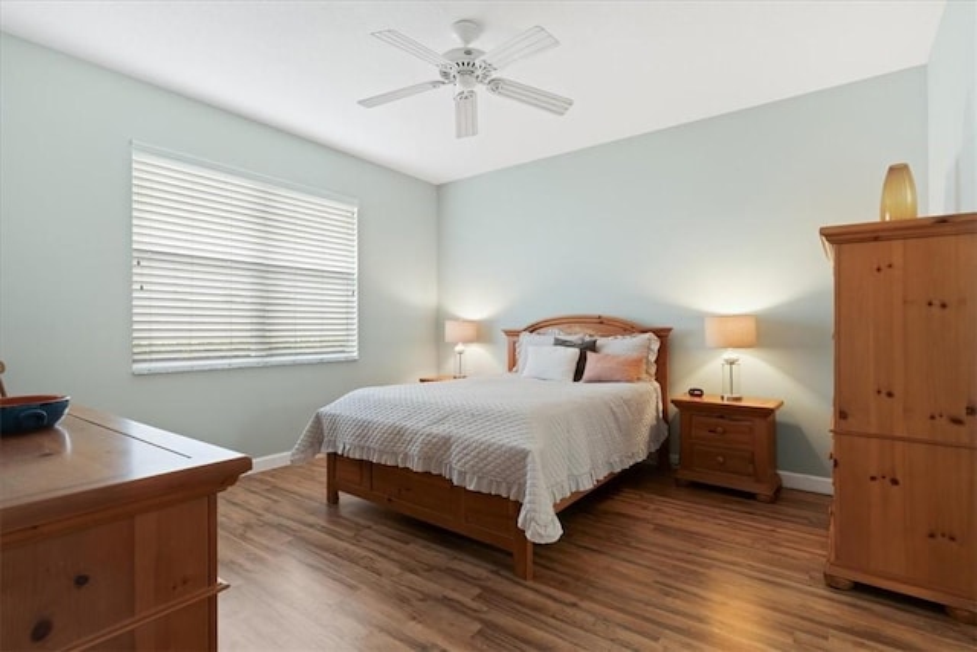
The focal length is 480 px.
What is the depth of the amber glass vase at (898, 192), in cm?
212.7
